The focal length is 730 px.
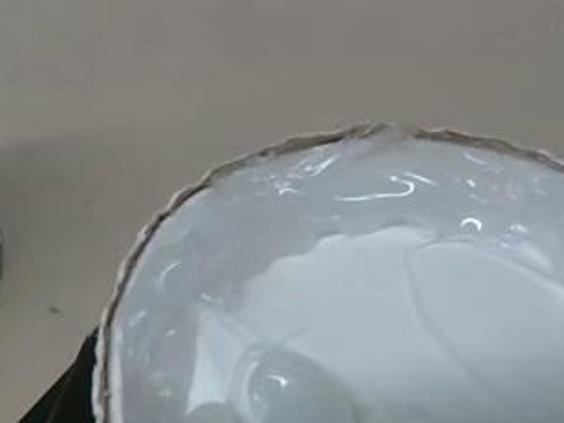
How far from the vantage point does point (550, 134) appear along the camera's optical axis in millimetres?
197

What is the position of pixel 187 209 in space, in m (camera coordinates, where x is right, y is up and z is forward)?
(-0.009, 0.000, 0.073)

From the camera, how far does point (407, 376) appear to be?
68 millimetres

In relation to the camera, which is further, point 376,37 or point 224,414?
point 376,37

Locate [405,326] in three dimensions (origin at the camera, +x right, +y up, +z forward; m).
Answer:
(0.012, -0.011, 0.071)

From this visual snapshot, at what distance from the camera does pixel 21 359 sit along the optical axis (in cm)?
16.0

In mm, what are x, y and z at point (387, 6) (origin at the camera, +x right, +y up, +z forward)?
(35, 68, 245)

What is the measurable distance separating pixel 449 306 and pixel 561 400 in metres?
0.014

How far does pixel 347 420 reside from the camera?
0.065m

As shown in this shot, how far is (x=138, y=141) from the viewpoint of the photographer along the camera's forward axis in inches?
8.09

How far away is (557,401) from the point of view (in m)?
0.065

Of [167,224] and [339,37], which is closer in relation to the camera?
[167,224]

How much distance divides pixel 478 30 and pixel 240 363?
192mm

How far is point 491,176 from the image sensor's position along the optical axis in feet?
0.248

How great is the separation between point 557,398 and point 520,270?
13 millimetres

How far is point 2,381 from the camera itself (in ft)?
0.512

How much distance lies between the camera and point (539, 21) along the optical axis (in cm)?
23.4

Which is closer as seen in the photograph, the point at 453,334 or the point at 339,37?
the point at 453,334
